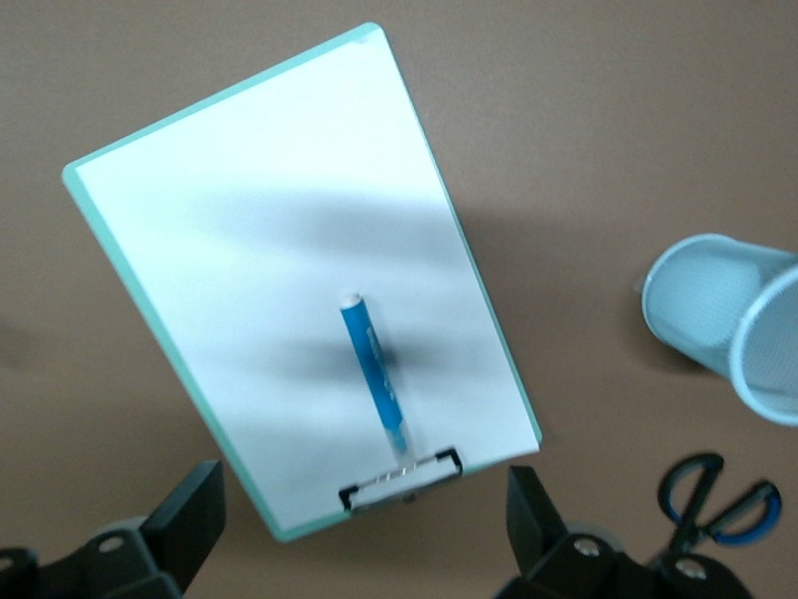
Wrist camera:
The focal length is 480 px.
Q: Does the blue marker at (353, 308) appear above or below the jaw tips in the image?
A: above
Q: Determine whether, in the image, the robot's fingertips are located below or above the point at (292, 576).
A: above
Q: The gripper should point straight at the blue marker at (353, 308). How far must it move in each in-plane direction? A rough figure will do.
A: 20 millimeters to the left, 37 millimeters up
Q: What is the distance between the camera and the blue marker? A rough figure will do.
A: 318 millimeters
